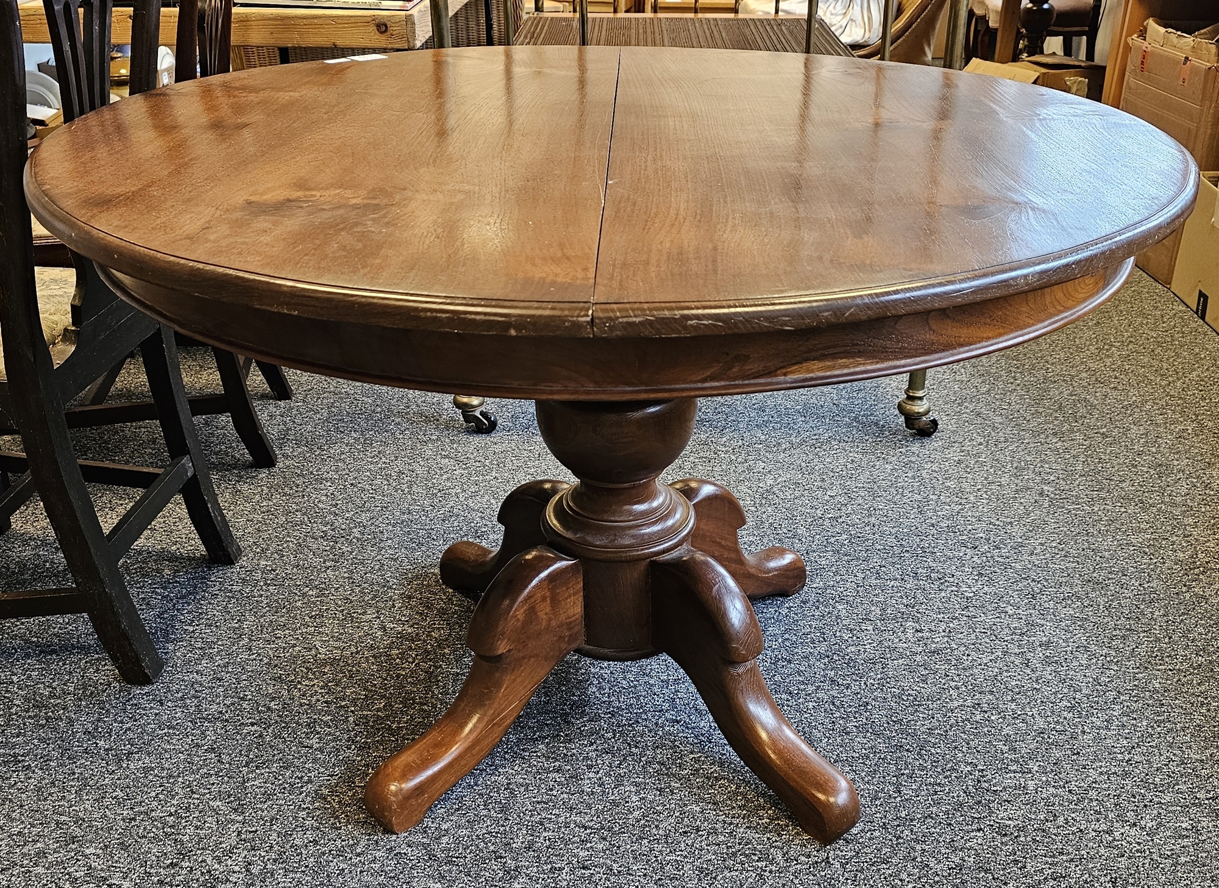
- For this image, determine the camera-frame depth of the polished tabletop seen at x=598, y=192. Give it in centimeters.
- The camera is 166.5 centimeters from the polished tabletop seen at x=598, y=192.
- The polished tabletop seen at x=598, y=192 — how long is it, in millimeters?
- About 1190 millimeters, I think.
